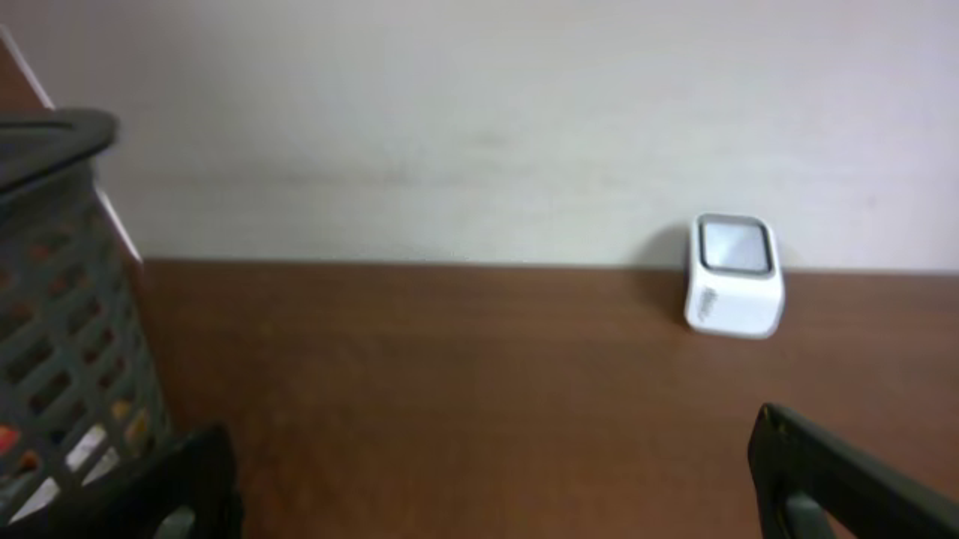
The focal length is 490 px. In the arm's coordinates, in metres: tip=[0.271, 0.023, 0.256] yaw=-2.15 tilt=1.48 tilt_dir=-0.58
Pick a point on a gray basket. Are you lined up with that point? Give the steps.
Gray basket: pixel (84, 419)
Where the gripper would land if lowered vertically: below the picture
Error right in the picture ≈ -0.225 m
Error up in the picture ≈ 0.123 m
Picture right, in the arm's axes = (cos(yaw), sin(yaw)) = (cos(-2.15), sin(-2.15)) = (-0.547, -0.837)
Picture up, in the arm's axes = (-sin(yaw), cos(yaw)) = (0.837, -0.547)
Move = error right × picture right + error up × picture up = -0.225 × (-0.547, -0.837) + 0.123 × (0.837, -0.547) = (0.226, 0.121) m
New position = tip + move = (0.271, 0.023) + (0.226, 0.121) = (0.497, 0.144) m
Length of the move = √(0.226² + 0.121²) = 0.256 m
Lined up (within 0.02 m)? 0.256 ≥ 0.02, so no
